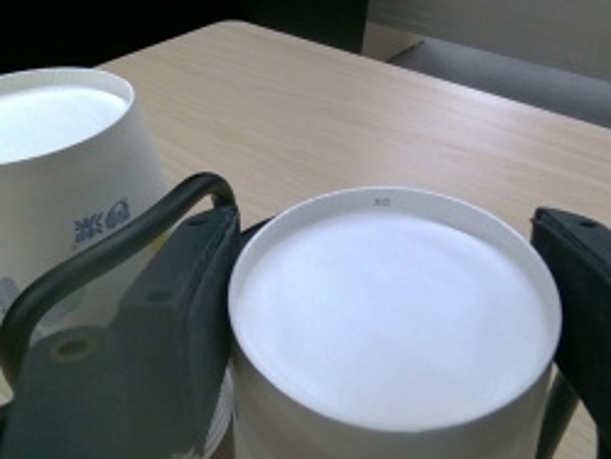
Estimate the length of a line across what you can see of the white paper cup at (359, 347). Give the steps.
Actual span ≈ 4.6 cm
Endpoints: (239, 347), (555, 347)
Apparent span = 555 − 239 = 316 px
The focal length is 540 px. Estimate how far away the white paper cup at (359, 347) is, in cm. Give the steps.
Depth = focal length × actual span ÷ apparent span = 540 × 4.6 ÷ 316 = 7.9 cm
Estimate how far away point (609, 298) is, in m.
0.076
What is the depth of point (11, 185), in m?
0.113
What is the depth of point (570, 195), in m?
0.343
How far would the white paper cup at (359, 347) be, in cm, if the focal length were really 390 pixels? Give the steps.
Depth = focal length × actual span ÷ apparent span = 390 × 4.6 ÷ 316 = 5.7 cm
